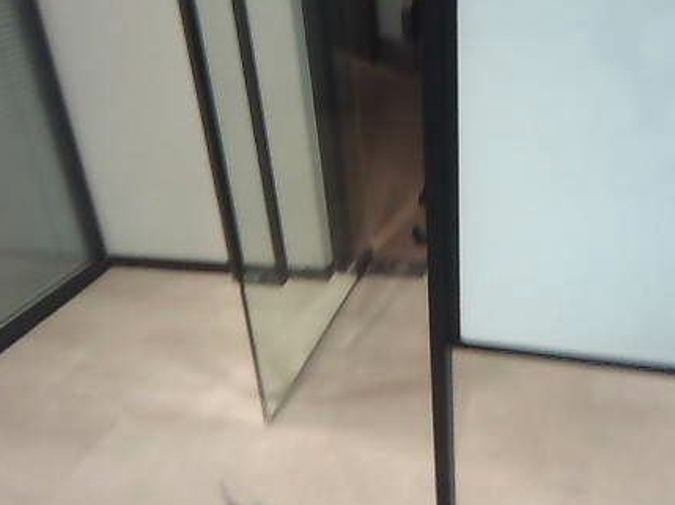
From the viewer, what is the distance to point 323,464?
174.2 centimetres

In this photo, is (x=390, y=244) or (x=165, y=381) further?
(x=390, y=244)

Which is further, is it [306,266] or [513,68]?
[306,266]

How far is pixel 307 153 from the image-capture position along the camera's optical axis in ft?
7.37

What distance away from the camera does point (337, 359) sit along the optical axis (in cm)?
215.6

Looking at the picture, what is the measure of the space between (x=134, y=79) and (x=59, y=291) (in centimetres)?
82.6

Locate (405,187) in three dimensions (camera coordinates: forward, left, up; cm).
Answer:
(264.6, -25.2, 24.0)

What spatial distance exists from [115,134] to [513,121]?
213.4 centimetres

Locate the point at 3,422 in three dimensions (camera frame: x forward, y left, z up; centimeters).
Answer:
(203.1, 93.8, -47.9)

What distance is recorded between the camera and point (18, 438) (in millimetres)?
1963

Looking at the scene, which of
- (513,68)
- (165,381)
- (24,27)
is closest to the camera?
(513,68)

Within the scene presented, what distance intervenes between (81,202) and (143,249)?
0.956ft

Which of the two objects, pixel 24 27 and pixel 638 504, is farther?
pixel 24 27

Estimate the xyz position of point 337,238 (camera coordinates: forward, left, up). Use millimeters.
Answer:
(2560, 0, 51)

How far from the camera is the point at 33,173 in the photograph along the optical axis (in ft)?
8.28

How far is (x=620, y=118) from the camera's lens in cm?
71.7

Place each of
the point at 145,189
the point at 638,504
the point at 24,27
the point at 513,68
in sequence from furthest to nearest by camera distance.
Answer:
1. the point at 145,189
2. the point at 24,27
3. the point at 638,504
4. the point at 513,68

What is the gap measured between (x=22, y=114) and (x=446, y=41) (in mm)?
2094

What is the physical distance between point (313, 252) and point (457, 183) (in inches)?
62.61

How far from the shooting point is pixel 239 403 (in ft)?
6.57

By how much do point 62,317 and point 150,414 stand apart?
30.30 inches

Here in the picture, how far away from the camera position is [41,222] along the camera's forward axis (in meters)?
2.58

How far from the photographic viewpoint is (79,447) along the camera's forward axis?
6.214 feet
